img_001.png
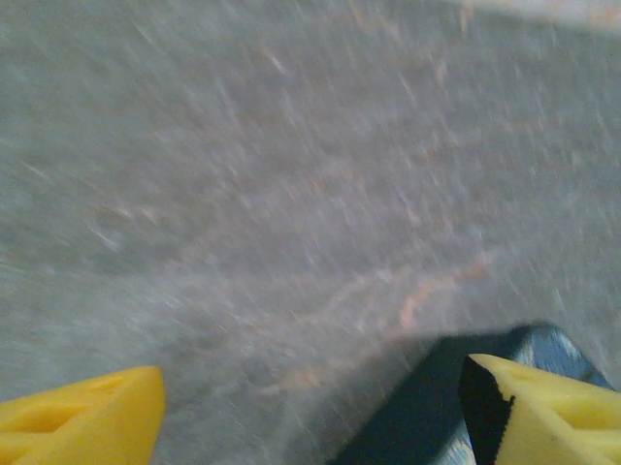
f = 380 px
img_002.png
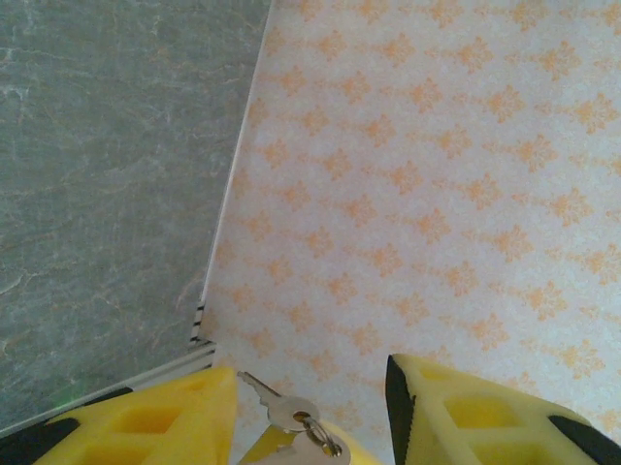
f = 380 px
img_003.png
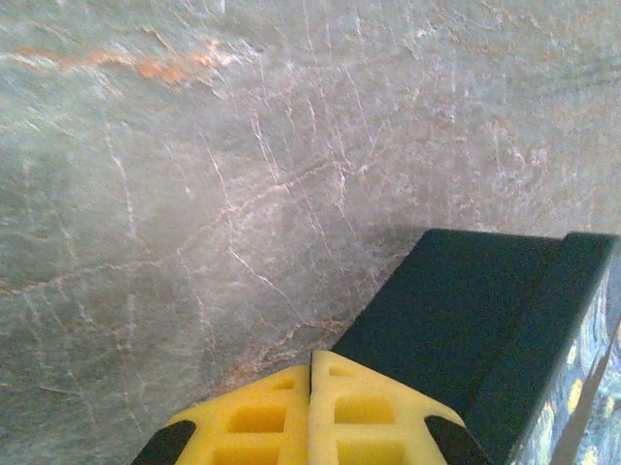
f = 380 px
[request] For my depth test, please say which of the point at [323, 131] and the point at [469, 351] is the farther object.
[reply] the point at [323, 131]
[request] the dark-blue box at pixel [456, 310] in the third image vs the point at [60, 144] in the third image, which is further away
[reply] the dark-blue box at pixel [456, 310] in the third image
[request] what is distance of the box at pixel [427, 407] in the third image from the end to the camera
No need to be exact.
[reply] 0.18 m
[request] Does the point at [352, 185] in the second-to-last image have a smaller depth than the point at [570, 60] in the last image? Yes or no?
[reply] no
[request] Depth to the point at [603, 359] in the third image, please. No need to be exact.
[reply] 0.13 m
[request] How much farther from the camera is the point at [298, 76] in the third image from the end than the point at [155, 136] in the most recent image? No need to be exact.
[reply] 0.16 m
